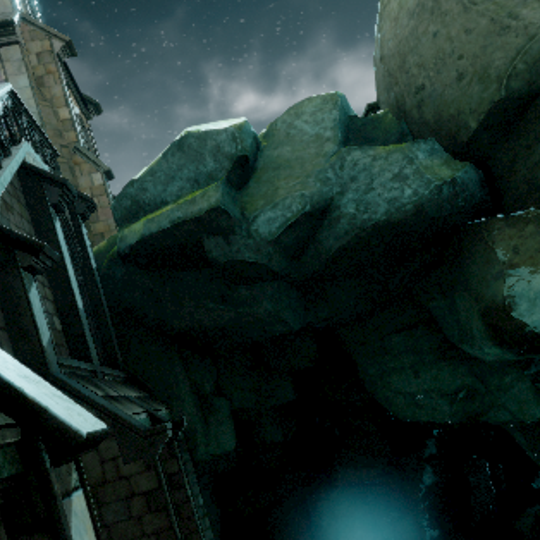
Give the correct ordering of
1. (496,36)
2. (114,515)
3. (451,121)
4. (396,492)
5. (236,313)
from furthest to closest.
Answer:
(396,492) → (236,313) → (451,121) → (496,36) → (114,515)

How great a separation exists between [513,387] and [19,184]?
12669 mm

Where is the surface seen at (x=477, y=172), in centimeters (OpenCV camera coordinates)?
(463, -204, 1264)

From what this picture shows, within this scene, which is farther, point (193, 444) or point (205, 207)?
point (193, 444)

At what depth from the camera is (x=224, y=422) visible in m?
16.4

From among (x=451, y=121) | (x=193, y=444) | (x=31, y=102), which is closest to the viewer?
(x=451, y=121)

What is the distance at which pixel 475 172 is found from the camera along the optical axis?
1261 cm

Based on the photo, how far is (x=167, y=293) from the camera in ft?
49.5

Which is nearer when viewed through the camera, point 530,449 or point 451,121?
point 451,121

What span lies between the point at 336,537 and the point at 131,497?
700 inches

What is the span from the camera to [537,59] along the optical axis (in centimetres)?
1094

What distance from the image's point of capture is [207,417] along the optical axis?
1612cm

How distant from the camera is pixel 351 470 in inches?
934

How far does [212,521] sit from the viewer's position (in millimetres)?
16203

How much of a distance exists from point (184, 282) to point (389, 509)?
16525 mm

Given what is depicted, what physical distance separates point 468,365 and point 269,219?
7.15m

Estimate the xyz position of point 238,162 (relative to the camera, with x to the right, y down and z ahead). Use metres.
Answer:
(-0.69, -2.32, 13.44)

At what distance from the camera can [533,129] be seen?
11.6 meters

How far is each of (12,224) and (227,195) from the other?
4659 mm

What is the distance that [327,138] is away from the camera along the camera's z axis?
1355cm

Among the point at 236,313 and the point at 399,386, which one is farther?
the point at 399,386

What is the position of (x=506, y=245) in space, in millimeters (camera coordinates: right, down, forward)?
(5000, -447, 11669)

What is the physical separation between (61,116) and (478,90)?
14992 mm
